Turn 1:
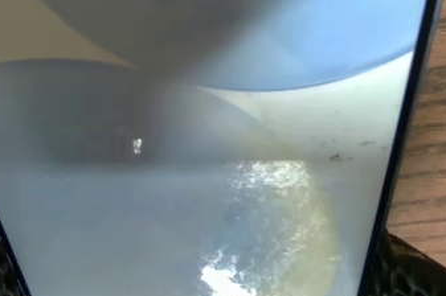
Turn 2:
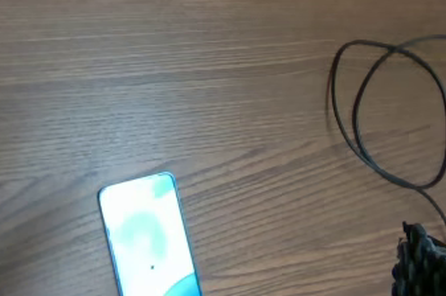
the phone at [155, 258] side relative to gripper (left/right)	Left
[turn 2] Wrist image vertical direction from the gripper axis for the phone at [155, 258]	Down
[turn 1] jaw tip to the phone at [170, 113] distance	0.039 m
